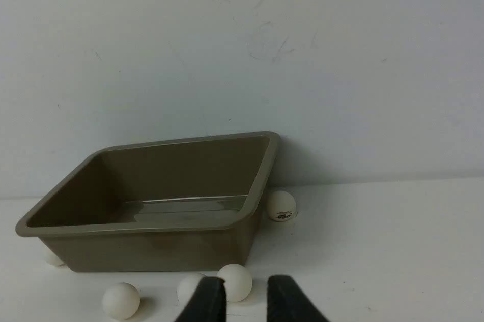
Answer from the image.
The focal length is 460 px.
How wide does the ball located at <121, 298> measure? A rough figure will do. 4 cm
